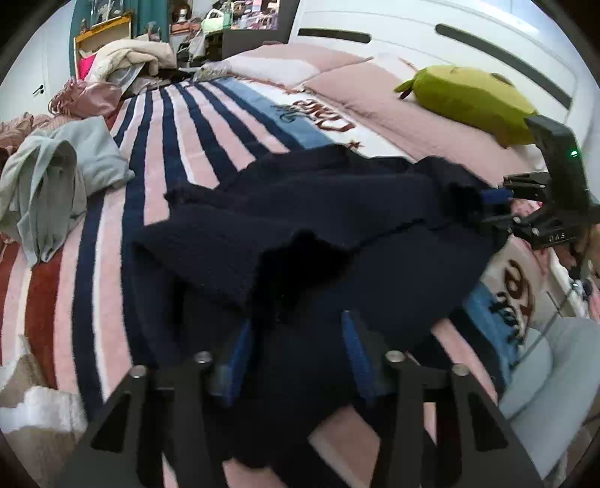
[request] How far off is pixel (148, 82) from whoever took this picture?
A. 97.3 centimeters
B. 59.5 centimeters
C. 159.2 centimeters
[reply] A
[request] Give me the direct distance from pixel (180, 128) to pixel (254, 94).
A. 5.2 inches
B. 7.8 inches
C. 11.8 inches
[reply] C
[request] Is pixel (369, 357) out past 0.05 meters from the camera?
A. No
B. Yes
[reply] B
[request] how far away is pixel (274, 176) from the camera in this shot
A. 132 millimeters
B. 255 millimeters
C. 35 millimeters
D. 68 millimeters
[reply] B
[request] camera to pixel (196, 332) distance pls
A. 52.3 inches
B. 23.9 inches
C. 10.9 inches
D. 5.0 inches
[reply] D
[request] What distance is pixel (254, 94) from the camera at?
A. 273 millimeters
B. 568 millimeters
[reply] B
